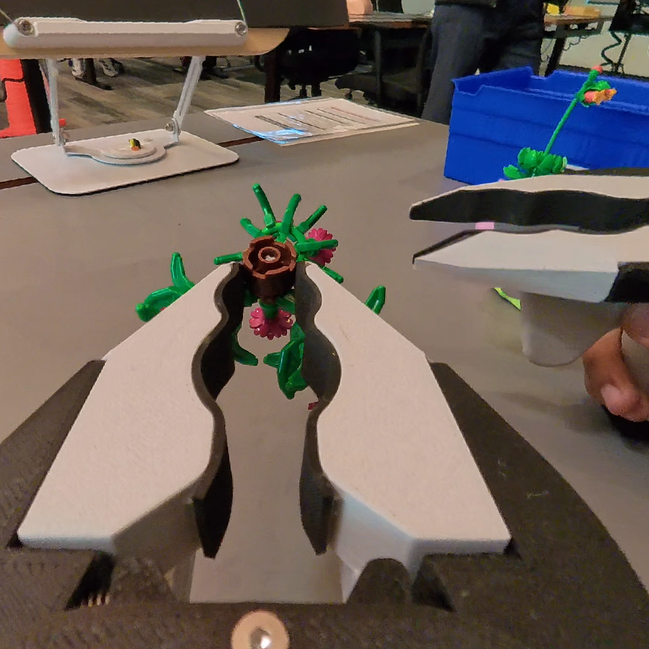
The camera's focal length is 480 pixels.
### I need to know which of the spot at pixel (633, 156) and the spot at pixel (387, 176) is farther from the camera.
The spot at pixel (387, 176).

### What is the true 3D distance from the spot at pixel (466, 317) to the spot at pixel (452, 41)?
159.7 cm.

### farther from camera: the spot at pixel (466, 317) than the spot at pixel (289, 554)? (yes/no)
Yes.

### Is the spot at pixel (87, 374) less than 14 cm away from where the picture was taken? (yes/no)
Yes.

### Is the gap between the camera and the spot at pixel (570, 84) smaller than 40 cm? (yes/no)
No.

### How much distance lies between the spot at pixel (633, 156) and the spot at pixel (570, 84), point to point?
23.6 cm.

